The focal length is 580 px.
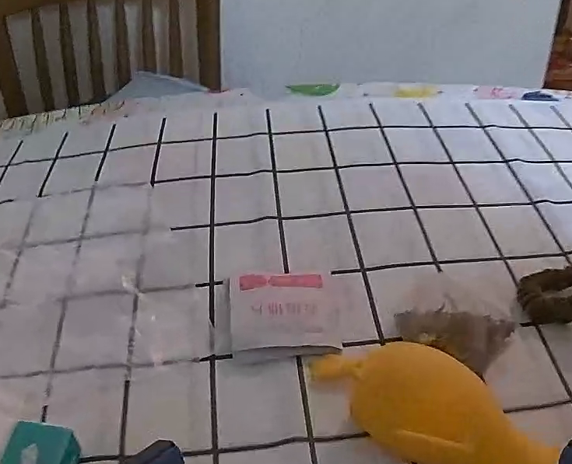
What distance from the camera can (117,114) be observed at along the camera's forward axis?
1.447ft

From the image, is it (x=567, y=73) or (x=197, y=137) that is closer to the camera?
(x=197, y=137)

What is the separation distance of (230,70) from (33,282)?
91.1 centimetres

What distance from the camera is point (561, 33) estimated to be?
2673mm

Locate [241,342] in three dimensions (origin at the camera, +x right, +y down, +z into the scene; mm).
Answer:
(-20, 47, 249)

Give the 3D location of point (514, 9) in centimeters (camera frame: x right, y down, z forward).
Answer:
(47.0, -49.5, 112.8)

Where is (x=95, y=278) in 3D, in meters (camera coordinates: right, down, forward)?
(-0.101, 0.022, 0.296)

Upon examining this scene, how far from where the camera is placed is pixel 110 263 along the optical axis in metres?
0.30

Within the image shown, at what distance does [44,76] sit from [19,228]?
0.81 meters

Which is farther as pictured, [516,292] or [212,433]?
[516,292]

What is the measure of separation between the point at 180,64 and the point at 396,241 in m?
0.77

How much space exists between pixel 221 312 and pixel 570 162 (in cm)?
26.5

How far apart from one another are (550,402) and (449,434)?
0.222 feet

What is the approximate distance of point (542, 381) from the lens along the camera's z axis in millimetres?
232

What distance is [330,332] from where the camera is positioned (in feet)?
0.84

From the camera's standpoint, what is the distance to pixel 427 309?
0.27 meters

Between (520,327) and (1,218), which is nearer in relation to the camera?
(520,327)

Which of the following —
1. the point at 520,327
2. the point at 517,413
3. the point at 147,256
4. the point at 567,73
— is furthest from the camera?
the point at 567,73

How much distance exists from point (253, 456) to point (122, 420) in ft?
0.19

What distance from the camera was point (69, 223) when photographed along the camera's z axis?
334mm

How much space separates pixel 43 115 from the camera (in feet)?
1.48

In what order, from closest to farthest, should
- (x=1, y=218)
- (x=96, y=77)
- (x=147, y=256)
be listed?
(x=147, y=256) < (x=1, y=218) < (x=96, y=77)

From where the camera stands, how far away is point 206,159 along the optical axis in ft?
1.24
